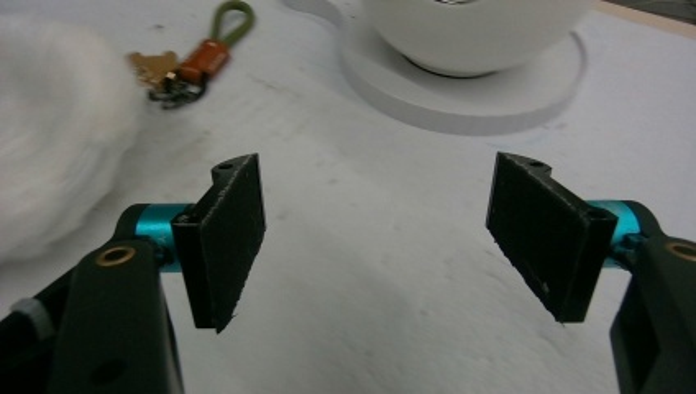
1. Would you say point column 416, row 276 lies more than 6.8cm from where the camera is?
yes
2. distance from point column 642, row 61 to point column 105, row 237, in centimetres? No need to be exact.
around 35cm
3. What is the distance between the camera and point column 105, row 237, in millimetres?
around 170mm
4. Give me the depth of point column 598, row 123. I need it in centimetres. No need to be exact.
around 21cm
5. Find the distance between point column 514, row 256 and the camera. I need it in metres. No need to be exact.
around 0.10m
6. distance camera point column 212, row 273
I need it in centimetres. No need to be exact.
around 8cm
